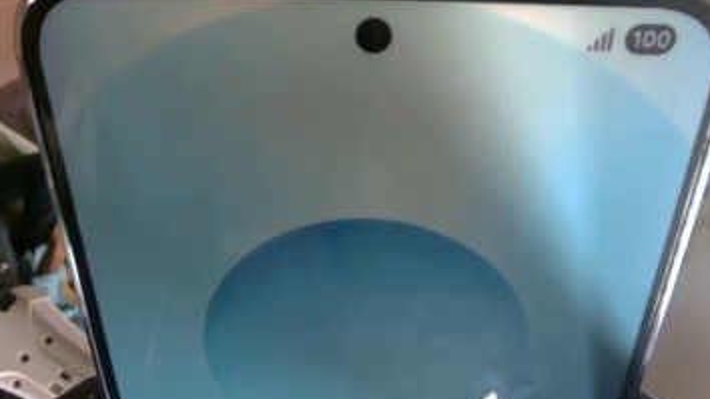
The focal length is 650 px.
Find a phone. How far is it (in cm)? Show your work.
Pixel: (376, 157)
Opposite edges: (71, 251), (680, 251)
Size in pixels = 680 − 71 = 609 px
Physical size ≈ 7.4 cm
Depth = focal length × physical size / size in pixels = 650 × 7.4 / 609 = 7.9 cm
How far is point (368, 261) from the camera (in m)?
0.079
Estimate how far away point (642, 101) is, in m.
0.068
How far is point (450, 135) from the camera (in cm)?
7.1
